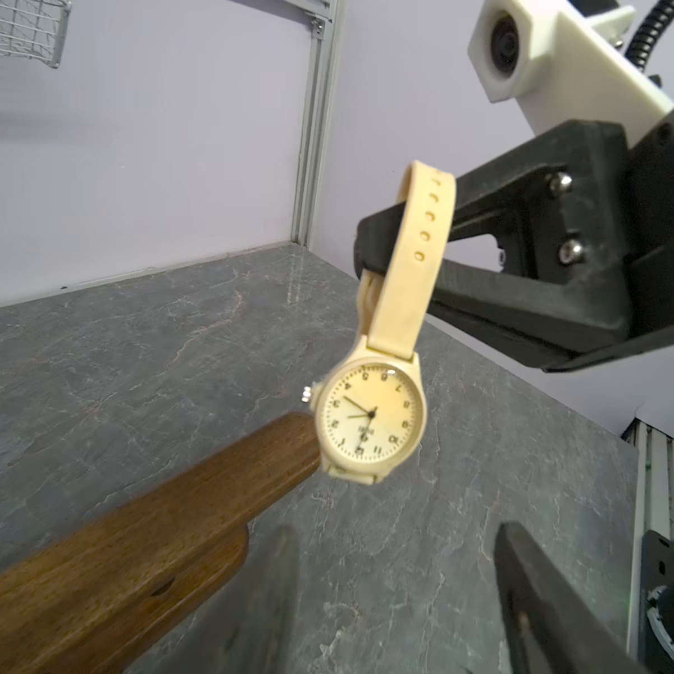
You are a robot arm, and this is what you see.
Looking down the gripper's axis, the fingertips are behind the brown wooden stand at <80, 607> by 4.7 cm.
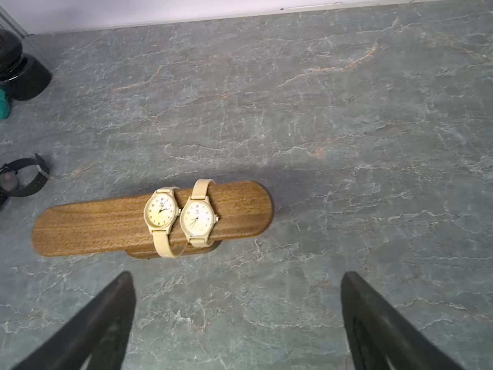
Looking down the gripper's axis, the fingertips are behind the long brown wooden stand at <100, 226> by 12.0 cm.
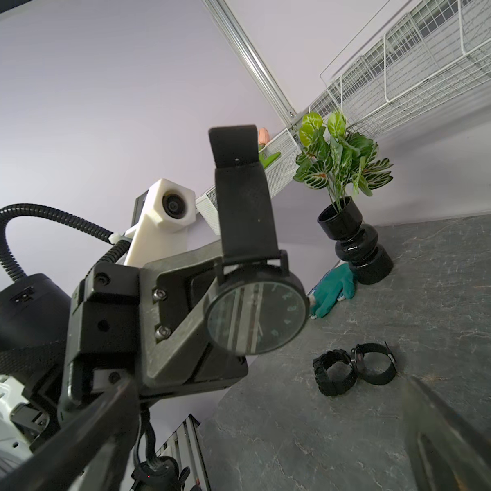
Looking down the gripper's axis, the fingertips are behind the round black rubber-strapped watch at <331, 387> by 24.2 cm.
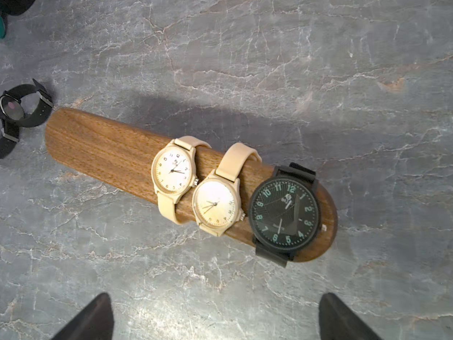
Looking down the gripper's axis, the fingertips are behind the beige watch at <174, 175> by 8.3 cm.
